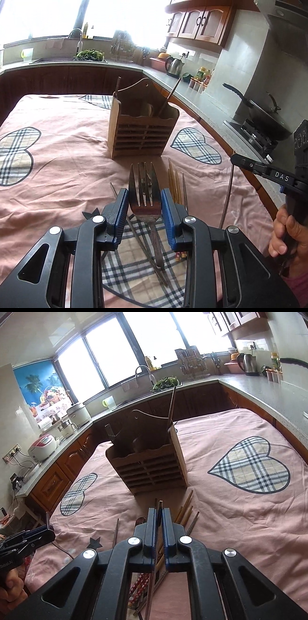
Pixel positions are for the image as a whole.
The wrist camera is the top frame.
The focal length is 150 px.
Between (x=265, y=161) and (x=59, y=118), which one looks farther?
(x=265, y=161)

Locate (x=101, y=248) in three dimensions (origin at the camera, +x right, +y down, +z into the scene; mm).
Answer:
(-27, 50, 62)

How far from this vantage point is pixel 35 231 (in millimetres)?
149

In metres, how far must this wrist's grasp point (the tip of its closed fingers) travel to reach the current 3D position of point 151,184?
0.012

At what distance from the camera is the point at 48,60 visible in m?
0.980

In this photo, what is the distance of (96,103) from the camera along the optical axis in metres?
0.524

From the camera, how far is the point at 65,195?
0.220 metres

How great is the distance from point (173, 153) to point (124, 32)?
1.630 m

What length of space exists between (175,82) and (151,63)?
68.3 cm

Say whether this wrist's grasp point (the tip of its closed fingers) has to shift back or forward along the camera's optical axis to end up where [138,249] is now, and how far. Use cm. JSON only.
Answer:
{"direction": "forward", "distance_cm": 7.1}

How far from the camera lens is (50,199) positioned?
0.661 feet

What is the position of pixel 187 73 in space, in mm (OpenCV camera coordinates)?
(376, -870, 1387)

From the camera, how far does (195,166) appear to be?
0.415 metres

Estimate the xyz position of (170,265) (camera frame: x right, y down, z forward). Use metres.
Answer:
(0.030, 0.185, 0.192)

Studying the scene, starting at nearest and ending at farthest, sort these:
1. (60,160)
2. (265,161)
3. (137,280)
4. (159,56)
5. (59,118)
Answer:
(137,280) → (60,160) → (59,118) → (265,161) → (159,56)

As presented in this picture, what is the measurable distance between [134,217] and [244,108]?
0.962 meters

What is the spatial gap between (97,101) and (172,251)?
1.875 feet

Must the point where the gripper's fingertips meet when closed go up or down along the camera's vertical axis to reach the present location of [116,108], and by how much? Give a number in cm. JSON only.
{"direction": "up", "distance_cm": 12.8}

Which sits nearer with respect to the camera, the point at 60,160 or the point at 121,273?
the point at 121,273

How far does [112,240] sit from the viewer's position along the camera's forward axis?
0.208ft

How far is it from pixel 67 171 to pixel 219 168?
426mm

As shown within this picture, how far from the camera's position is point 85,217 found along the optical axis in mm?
206

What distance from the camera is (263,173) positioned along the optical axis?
0.151 m

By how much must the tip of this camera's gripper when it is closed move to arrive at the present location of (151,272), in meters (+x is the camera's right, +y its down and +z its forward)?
(0.009, 0.150, 0.045)

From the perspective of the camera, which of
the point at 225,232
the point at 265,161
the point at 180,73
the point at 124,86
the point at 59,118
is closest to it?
the point at 225,232

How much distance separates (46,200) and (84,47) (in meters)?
1.796

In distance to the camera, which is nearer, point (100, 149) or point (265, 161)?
point (100, 149)
